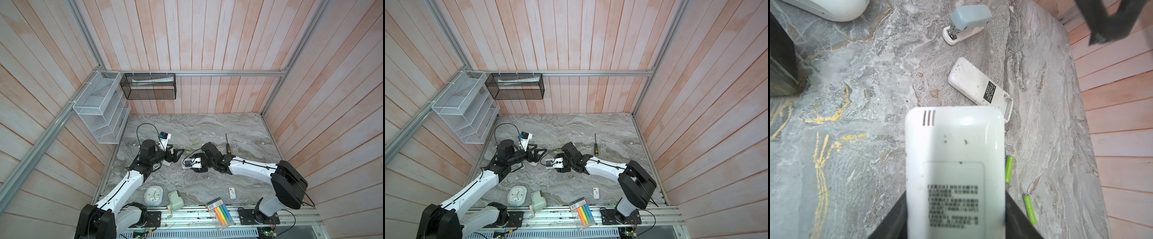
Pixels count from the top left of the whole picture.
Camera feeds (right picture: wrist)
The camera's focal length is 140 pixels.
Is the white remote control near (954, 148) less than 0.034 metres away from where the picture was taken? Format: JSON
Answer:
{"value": false}
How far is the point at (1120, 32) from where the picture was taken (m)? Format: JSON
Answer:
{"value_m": 0.097}
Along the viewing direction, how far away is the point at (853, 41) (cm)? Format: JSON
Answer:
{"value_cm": 16.9}
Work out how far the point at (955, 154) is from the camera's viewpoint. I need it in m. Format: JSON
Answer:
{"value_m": 0.069}
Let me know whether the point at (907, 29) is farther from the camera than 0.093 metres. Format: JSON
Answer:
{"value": true}
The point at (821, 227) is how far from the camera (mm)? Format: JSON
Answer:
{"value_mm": 126}
